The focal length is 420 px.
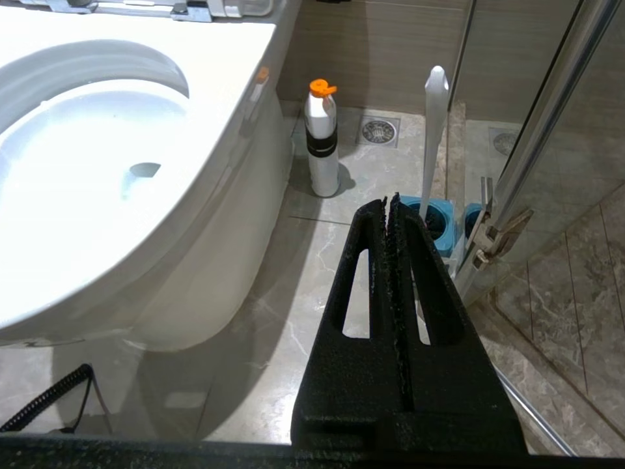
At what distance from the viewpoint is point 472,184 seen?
54.3cm

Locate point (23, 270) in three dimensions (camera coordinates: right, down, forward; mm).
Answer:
(-344, 43, 520)

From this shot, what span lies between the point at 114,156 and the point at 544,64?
0.611 meters

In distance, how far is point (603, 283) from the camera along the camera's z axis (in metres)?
0.730

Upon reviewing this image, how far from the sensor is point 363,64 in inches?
37.47

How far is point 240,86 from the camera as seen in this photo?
0.515m

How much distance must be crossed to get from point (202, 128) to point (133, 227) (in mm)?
140

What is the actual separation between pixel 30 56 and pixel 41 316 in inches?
15.65

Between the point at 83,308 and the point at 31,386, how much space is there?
1.641 feet

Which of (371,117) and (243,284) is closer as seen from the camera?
(243,284)

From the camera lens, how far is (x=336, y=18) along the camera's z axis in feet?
2.867

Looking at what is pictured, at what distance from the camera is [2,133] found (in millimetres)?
584

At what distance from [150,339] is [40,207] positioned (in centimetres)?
26.3

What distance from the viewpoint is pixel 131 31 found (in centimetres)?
58.7

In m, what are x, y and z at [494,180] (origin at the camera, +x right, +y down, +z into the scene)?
(0.203, -0.061, 0.455)

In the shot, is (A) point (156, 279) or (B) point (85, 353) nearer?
(A) point (156, 279)

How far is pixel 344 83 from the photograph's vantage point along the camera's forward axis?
100.1 centimetres

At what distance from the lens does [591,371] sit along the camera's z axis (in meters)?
0.647

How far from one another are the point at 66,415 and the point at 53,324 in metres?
0.453

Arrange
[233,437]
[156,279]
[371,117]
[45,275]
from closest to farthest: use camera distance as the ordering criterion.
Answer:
[45,275]
[156,279]
[233,437]
[371,117]

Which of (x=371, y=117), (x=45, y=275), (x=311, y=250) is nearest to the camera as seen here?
(x=45, y=275)

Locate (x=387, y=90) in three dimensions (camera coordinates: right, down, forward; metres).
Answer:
(0.179, -0.347, 0.996)
